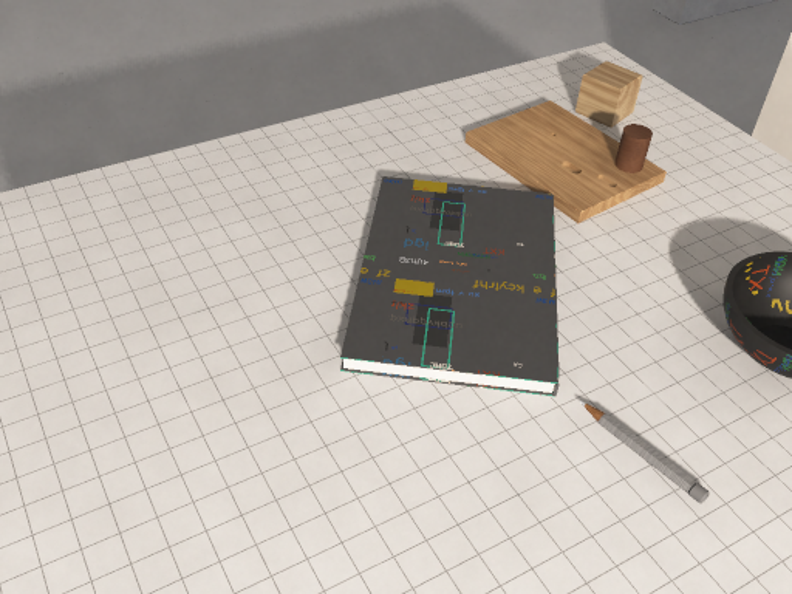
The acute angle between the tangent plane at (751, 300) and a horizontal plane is 49 degrees.
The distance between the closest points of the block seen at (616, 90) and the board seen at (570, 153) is 1.8 cm.
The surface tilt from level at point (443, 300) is 0 degrees.
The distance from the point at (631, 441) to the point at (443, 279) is 16.4 cm.
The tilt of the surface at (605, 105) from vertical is 0 degrees.
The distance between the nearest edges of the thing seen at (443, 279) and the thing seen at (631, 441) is 1.4 cm.
